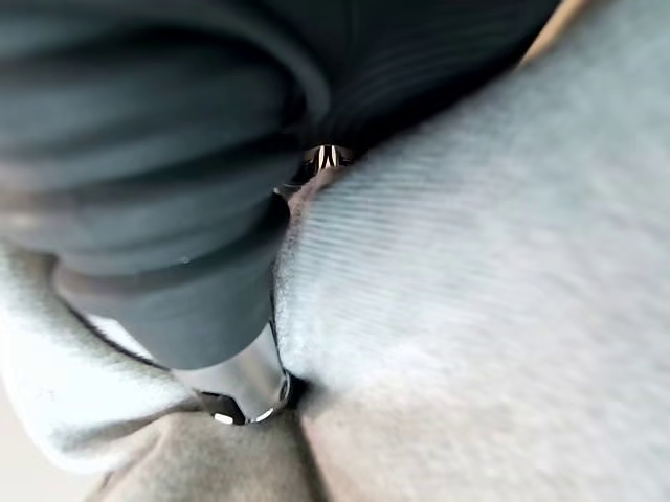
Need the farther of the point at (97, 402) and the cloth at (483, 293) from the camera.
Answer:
Of the point at (97, 402) and the cloth at (483, 293), the more remote from the camera is the point at (97, 402).
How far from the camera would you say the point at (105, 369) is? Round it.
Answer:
Measured from the camera, the point at (105, 369) is 3 inches away.
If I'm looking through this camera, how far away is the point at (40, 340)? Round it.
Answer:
From where the picture was taken, the point at (40, 340) is about 3 inches away.
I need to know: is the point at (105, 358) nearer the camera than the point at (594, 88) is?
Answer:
No
